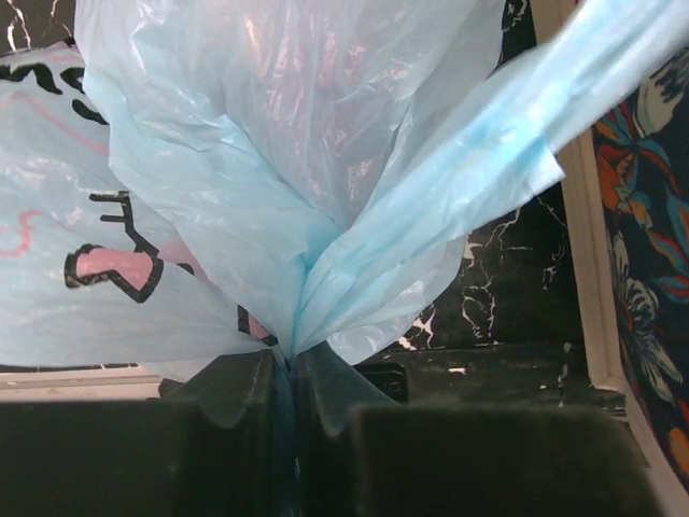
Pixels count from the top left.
range to the spot at pixel (x=559, y=291): 324 mm
camera range to the spot at pixel (x=573, y=242): 307 mm
the spot at pixel (x=605, y=299) depth from viewpoint: 319 mm
3D distance between the spot at pixel (x=337, y=377) and the spot at pixel (x=573, y=242): 263 mm
range to the spot at pixel (x=238, y=393): 79 mm
direct distance the spot at pixel (x=559, y=291)–the spot at pixel (x=605, y=299): 28 mm
nearest to cam (the spot at pixel (x=337, y=377)|the spot at pixel (x=536, y=294)): the spot at pixel (x=337, y=377)
camera range to the spot at pixel (x=484, y=362): 350 mm
